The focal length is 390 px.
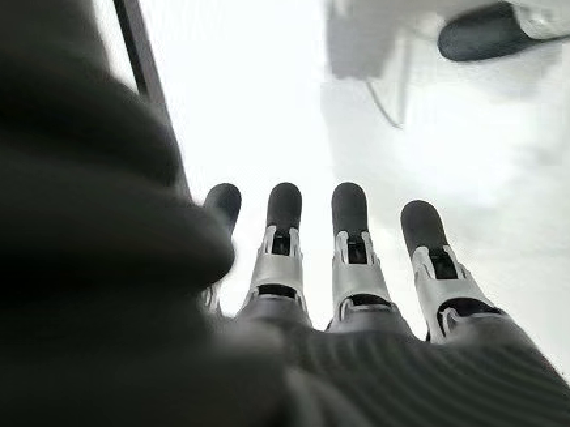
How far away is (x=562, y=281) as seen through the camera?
1.663 feet

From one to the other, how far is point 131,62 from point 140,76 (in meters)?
0.027

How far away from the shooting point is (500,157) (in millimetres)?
503

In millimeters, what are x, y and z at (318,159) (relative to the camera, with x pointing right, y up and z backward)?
(53, 84, -605)

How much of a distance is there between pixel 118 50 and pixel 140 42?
40mm

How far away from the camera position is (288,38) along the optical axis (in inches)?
22.15

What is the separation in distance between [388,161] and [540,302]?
0.272 meters

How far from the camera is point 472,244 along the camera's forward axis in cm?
54.6

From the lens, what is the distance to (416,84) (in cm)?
52.3

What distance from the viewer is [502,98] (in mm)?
483

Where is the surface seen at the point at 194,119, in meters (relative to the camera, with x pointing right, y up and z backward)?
(-0.151, 0.156, -0.634)

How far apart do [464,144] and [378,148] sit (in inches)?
4.51

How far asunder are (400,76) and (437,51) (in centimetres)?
5.4

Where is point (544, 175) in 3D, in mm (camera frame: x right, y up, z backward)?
(322, 47, -484)

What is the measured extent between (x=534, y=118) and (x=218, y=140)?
0.444 m

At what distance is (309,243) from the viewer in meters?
0.655

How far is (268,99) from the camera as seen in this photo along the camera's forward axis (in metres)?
0.595

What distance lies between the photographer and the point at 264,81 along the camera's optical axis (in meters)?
0.588
